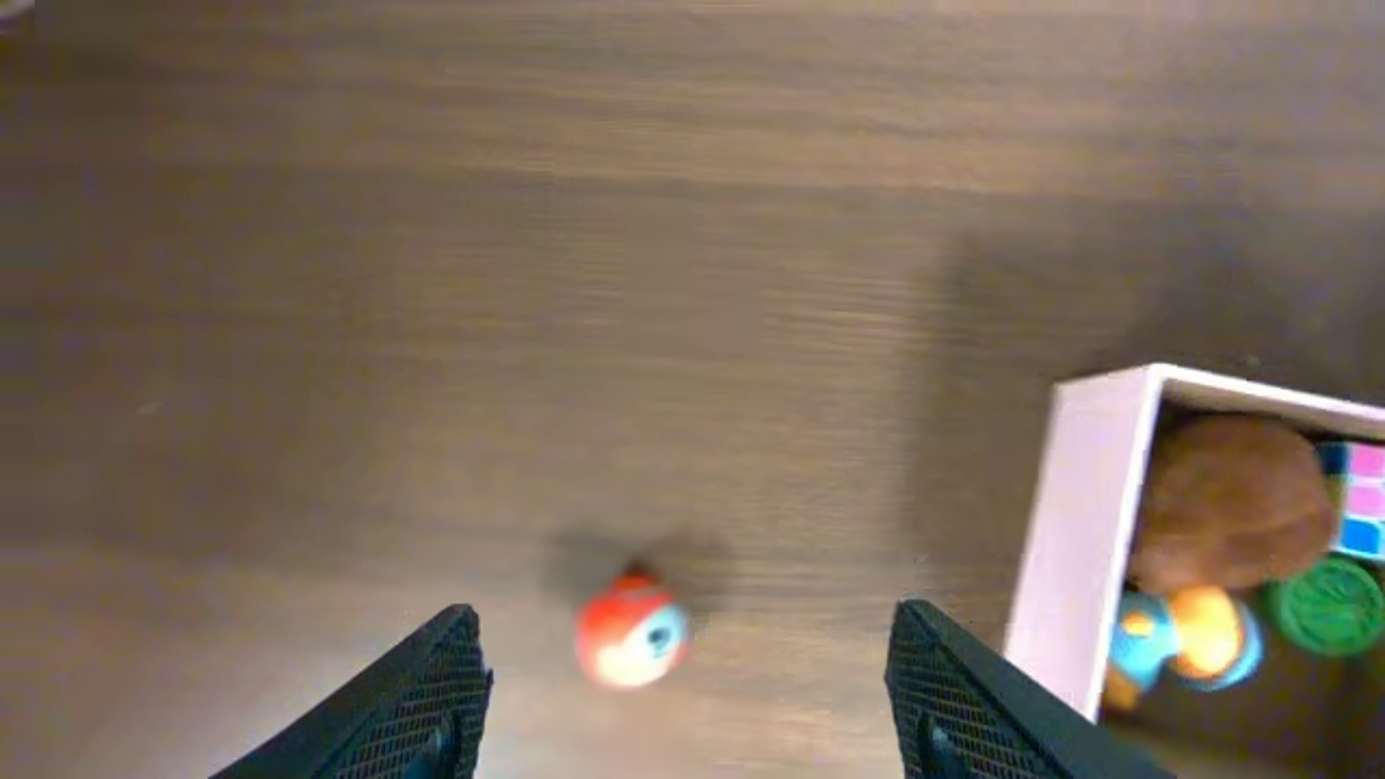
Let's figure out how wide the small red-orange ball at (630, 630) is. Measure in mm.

63 millimetres

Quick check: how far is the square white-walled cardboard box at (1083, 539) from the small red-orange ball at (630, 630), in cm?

23.8 centimetres

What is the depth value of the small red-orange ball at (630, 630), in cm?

38.1 centimetres

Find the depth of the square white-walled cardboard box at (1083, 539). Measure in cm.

35.2 centimetres

